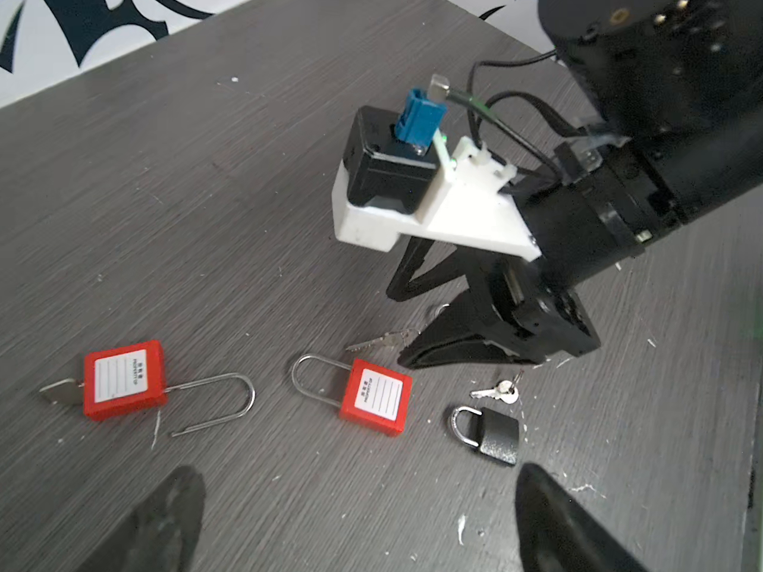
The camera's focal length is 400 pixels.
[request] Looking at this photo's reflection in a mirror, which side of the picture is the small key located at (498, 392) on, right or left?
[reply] Left.
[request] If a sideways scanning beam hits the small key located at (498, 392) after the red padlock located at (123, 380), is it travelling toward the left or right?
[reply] Right.
